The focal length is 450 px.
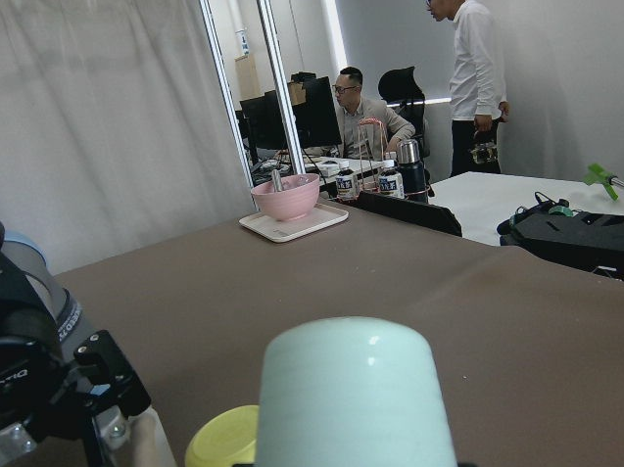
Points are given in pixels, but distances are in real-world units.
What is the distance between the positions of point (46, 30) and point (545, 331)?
1.815m

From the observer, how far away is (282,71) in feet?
4.560

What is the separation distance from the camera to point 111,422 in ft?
0.737

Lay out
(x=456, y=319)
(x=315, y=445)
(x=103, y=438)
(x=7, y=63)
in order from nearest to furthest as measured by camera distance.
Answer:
(x=315, y=445)
(x=103, y=438)
(x=456, y=319)
(x=7, y=63)

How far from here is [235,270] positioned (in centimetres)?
97.8

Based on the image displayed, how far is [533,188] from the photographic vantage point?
4.534ft

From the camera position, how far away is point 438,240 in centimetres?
90.0

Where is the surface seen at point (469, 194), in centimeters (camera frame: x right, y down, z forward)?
(50.4, -12.5, 144.7)

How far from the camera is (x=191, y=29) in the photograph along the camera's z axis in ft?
6.057

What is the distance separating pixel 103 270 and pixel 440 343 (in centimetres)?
93.4

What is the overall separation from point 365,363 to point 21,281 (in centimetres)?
25.3

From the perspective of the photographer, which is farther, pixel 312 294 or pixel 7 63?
pixel 7 63

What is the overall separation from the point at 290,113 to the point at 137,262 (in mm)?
641

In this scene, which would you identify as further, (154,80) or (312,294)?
(154,80)

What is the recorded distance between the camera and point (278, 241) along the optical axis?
109.0 centimetres

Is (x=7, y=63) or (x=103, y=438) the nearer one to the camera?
(x=103, y=438)

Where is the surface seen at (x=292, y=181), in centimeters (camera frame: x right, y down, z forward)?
(-5.9, -15.5, 135.3)

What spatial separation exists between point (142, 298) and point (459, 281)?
62.5cm

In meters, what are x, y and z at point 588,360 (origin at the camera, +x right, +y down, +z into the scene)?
(0.298, 0.137, 0.486)

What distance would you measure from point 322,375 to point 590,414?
411mm

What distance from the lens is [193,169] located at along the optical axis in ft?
6.301

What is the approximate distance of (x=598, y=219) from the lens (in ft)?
2.563

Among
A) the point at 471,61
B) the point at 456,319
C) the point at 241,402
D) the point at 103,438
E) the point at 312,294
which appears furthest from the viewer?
the point at 471,61
